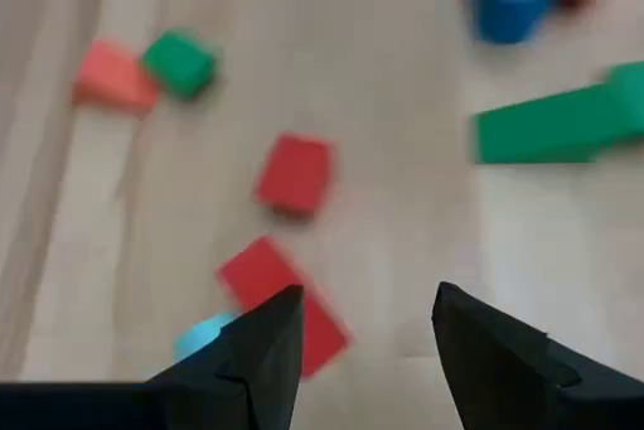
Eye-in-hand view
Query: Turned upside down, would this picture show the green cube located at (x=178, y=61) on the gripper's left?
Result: No
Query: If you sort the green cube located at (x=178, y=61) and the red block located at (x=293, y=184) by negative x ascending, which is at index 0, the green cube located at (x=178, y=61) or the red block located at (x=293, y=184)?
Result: The red block
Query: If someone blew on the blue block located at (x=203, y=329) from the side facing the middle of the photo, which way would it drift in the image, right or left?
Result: Left
